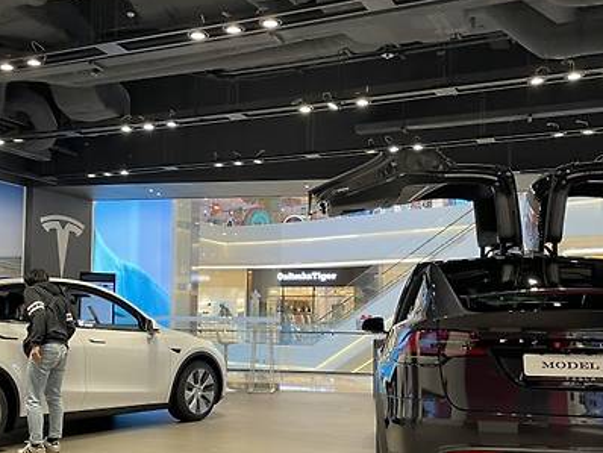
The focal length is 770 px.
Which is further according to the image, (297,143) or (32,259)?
(32,259)

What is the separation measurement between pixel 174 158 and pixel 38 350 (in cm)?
577

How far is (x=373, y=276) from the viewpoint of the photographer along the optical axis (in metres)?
16.8

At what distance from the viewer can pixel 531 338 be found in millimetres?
3065

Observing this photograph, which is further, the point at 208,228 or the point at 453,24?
the point at 208,228

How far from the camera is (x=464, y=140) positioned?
31.5 ft

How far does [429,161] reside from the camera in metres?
4.52

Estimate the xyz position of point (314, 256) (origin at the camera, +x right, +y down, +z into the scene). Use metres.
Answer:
(0.28, 0.68, 17.03)

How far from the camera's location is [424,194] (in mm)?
4975

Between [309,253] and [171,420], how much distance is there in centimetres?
954

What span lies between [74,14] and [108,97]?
199cm

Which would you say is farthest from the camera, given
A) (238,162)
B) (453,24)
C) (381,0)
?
(238,162)

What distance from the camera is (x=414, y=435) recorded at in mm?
3098

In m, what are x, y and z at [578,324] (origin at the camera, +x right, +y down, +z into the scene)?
(1.09, 0.39, 3.07)

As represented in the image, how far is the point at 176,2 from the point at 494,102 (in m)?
4.06

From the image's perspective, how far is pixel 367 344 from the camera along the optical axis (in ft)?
47.9

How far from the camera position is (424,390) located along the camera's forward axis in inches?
123

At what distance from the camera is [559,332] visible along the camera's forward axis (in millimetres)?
3058

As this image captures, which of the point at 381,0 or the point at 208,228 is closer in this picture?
the point at 381,0

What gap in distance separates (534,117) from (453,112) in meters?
0.99

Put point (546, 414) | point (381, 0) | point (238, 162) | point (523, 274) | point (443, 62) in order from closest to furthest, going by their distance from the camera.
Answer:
point (546, 414)
point (523, 274)
point (381, 0)
point (443, 62)
point (238, 162)

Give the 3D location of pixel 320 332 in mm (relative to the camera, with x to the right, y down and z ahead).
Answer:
(343, 1938, 13911)

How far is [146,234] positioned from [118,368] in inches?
342
